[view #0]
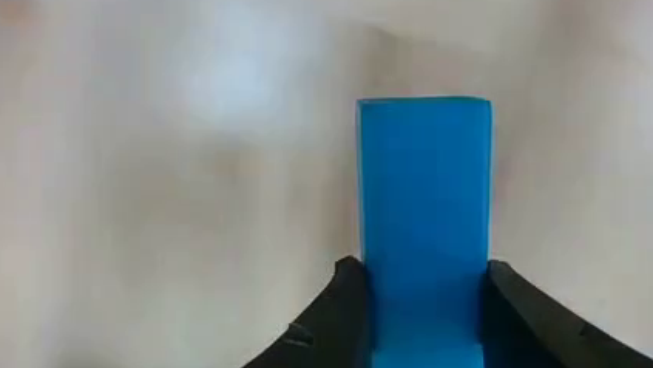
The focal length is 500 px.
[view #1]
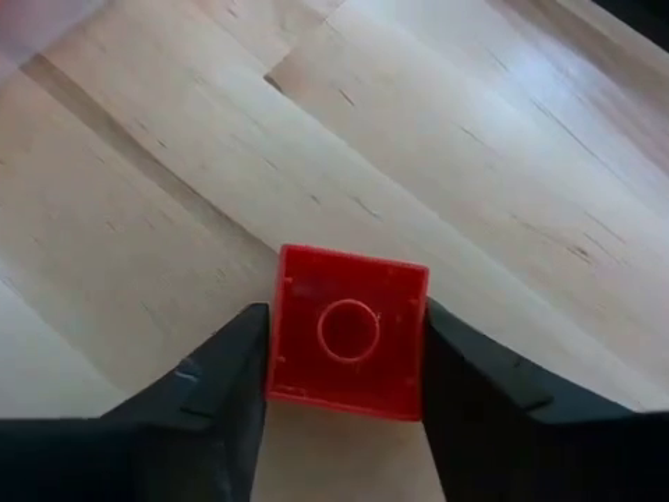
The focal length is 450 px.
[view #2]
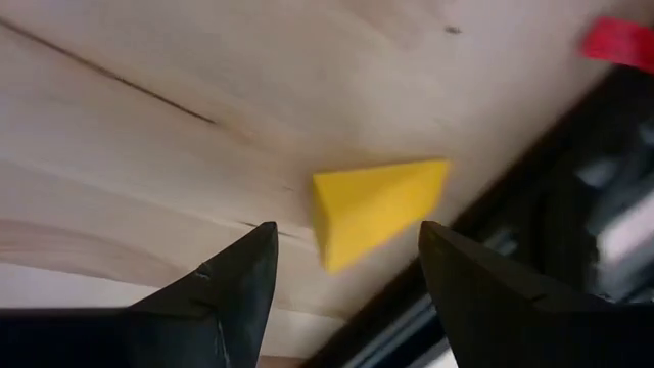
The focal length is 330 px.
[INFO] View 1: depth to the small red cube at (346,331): 100 millimetres.
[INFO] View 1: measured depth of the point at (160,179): 122 millimetres.
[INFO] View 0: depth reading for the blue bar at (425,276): 95 millimetres.
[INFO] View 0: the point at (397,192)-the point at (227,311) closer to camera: The point at (397,192).
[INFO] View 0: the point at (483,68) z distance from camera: 145 millimetres.
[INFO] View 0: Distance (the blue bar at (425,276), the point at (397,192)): 17 millimetres.
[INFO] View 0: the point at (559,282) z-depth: 159 millimetres.
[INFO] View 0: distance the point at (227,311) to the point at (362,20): 97 millimetres.
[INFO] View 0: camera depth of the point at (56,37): 145 millimetres.
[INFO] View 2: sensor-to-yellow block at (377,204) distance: 128 millimetres.
